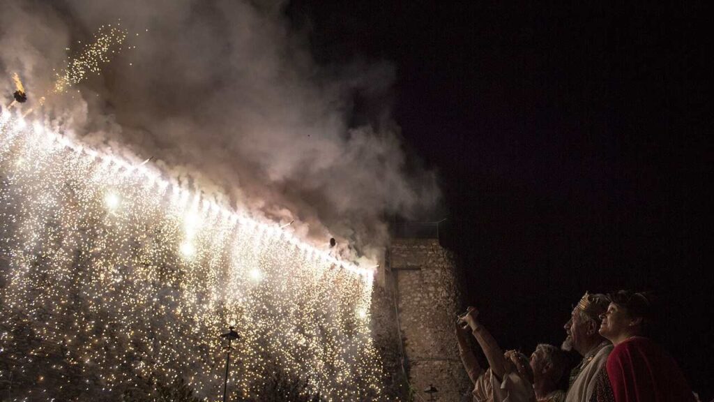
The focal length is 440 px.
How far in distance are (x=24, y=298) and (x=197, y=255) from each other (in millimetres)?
3456

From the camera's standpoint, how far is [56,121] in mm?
8750

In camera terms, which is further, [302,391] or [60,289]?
[302,391]

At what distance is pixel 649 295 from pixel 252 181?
11770 mm

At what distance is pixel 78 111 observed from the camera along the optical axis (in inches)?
371

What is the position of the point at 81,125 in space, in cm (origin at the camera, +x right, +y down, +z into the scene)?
(-582, -159, 926)

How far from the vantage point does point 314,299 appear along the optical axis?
1189cm

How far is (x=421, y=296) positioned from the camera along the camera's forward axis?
14242 mm

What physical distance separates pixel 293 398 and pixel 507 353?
7117 mm

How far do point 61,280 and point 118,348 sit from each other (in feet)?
4.73

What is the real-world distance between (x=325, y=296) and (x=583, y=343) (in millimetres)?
10298

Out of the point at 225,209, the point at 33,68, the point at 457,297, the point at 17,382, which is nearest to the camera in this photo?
the point at 17,382

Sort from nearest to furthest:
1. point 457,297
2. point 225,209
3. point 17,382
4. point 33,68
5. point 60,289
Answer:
point 17,382, point 60,289, point 33,68, point 225,209, point 457,297

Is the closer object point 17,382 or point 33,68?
point 17,382

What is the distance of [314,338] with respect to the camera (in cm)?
1118

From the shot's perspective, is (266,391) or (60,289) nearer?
(60,289)

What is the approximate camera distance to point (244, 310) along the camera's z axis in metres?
9.92

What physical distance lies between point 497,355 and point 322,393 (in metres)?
8.22

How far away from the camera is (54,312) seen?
6.75m

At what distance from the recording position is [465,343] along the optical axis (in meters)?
3.93

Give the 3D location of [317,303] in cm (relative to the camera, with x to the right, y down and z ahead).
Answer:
(-107, 279, 1192)

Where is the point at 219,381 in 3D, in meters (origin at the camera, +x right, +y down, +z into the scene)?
(-2.60, 3.40, 8.26)

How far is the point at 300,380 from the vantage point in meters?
10.0
